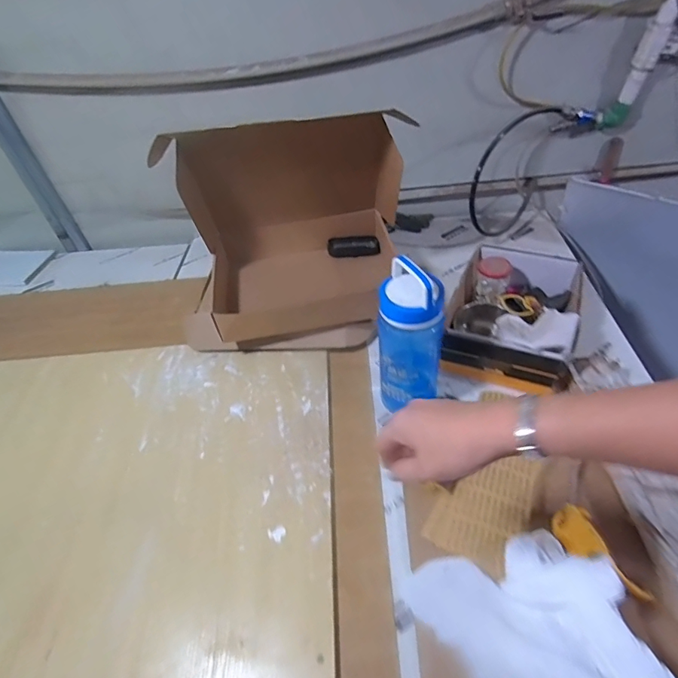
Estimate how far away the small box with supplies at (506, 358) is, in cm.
86.2
